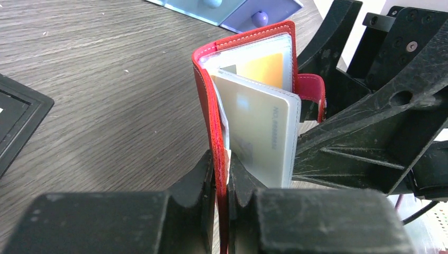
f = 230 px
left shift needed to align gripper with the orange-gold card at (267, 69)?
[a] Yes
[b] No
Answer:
b
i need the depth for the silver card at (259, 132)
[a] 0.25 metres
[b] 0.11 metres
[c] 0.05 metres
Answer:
b
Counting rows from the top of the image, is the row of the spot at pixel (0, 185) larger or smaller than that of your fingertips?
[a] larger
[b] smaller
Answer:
a
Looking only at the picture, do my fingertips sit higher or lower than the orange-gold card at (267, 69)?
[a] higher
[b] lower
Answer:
b
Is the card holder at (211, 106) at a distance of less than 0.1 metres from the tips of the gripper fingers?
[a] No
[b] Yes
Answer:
b
